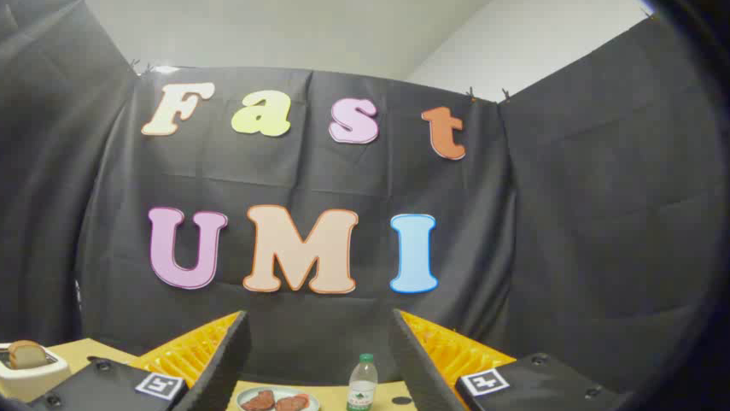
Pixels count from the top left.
Input: How far away from the viewer does point (x=416, y=220) sit (cm)? Round it.
Output: 92cm
Input: What's the depth to point (x=408, y=274) (cm)? Round it.
Output: 87cm
Input: Say the depth of point (x=525, y=226). Report lengths in cm. Round it.
Output: 92cm
Input: Distance of point (x=341, y=243) from the lens (cm)? Round it.
Output: 87cm
Input: Depth reading at point (x=230, y=179) (cm)? Round it.
Output: 86cm
